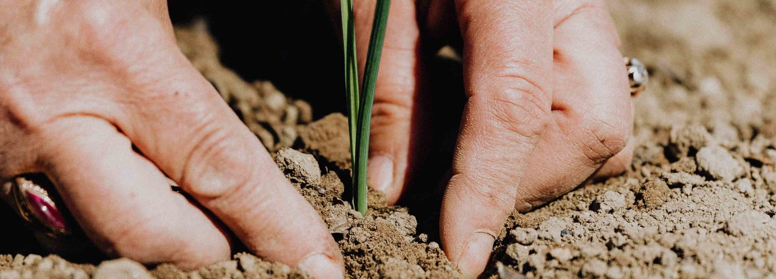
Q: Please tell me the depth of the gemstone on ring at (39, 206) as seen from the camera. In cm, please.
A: 12.8
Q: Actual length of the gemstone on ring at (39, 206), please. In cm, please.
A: 1.5
